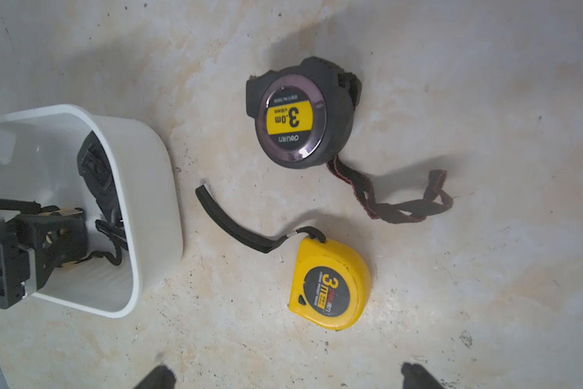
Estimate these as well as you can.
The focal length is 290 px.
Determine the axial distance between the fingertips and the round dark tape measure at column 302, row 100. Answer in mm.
114mm.
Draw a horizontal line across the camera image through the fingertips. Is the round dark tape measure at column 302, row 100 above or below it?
Above.
